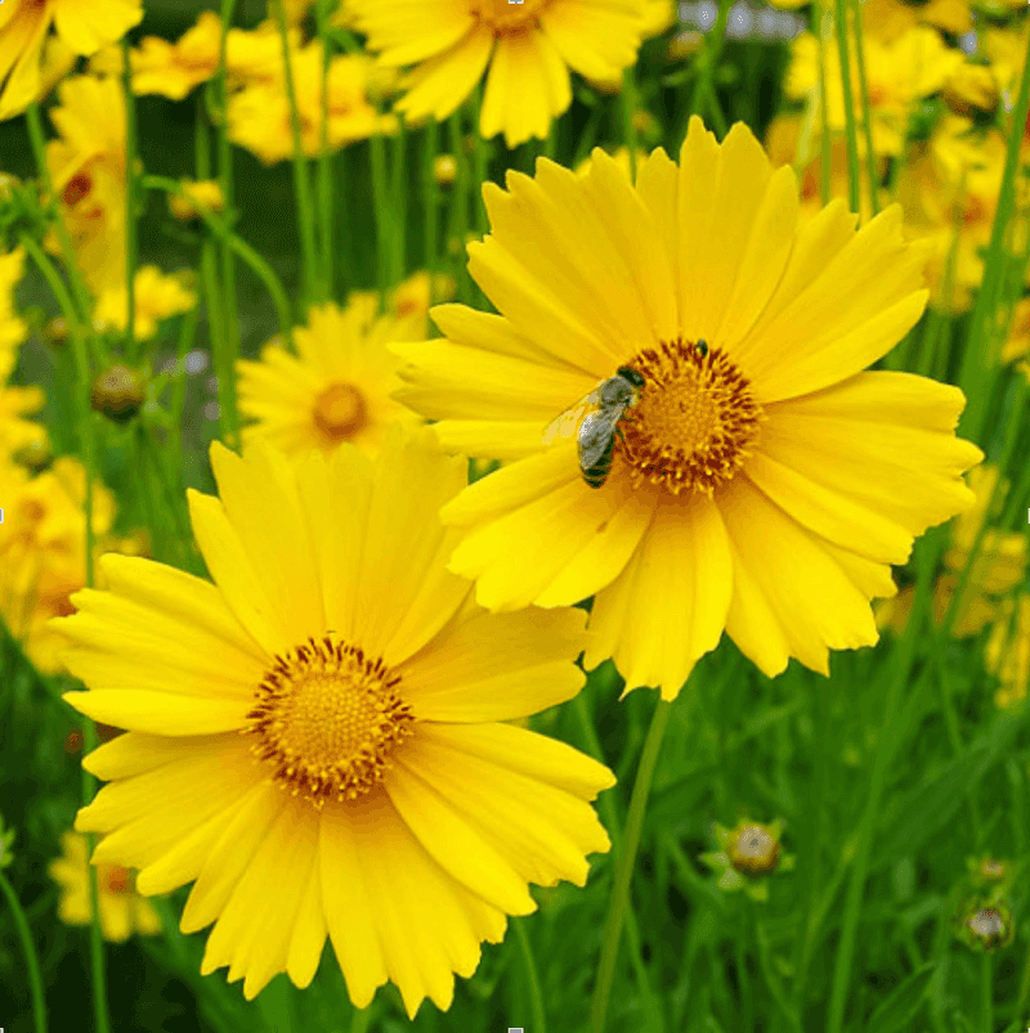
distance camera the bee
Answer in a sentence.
As far as I can tell, the bee is 0.231 meters from the camera.
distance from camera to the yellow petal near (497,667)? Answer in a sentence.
The photo places the yellow petal near (497,667) at a depth of 0.239 meters.
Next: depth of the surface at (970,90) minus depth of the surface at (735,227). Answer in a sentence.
With the surface at (735,227) set to zero depth, the surface at (970,90) sits at 0.122 meters.
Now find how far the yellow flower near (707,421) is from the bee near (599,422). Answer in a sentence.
The direct distance between the bee near (599,422) and the yellow flower near (707,421) works out to 0.016 meters.
